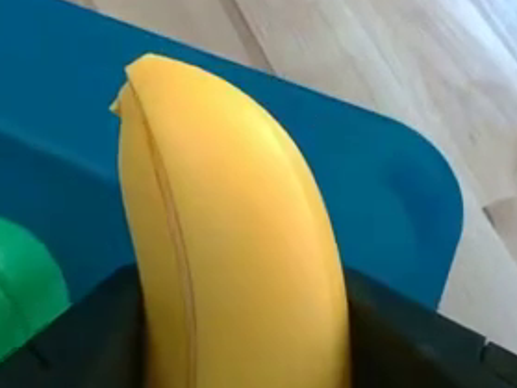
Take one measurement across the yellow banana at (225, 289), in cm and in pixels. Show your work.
Physical size ≈ 3.0 cm
Endpoints: (141, 292), (344, 286)
Apparent size = √((344 - 141)² + (292 - 286)²) = 203 px
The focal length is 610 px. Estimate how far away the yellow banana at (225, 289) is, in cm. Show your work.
Distance = focal length × physical size / apparent size = 610 × 3.0 / 203 = 9.0 cm
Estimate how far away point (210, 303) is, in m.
0.083
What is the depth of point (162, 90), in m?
0.095
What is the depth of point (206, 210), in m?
0.085
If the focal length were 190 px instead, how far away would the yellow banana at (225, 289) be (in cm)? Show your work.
Distance = focal length × physical size / apparent size = 190 × 3.0 / 203 = 2.8 cm
